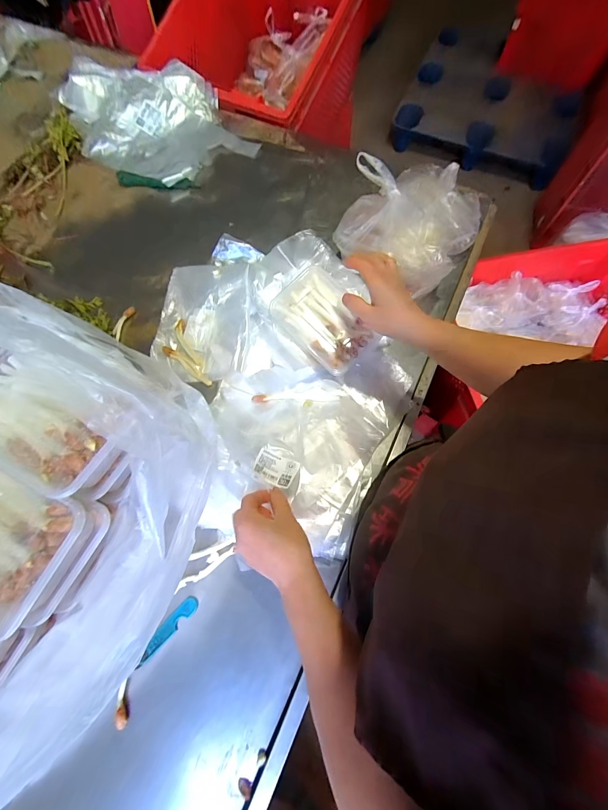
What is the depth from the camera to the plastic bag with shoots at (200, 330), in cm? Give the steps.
Edge pixels: (205, 264), (205, 385)
Real size parallel to the image plane: about 21.1 cm
Apparent size = 385 - 264 = 121 px
Focal length: about 320 px
Depth = focal length * real size / apparent size = 320 * 21.1 / 121 = 55.8 cm
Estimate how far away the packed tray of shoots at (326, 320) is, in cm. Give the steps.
Edge pixels: (282, 288), (357, 356)
Real size parallel to the image plane: about 16.3 cm
Apparent size = sqrt((357 - 282)^2 + (356 - 288)^2) = 101 px
Depth = focal length * real size / apparent size = 320 * 16.3 / 101 = 51.6 cm
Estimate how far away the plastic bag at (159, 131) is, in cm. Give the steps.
Edge pixels: (81, 138), (260, 145)
Real size parallel to the image plane: about 39.3 cm
Apparent size = sqrt((260 - 81)^2 + (145 - 138)^2) = 179 px
Depth = focal length * real size / apparent size = 320 * 39.3 / 179 = 70.3 cm
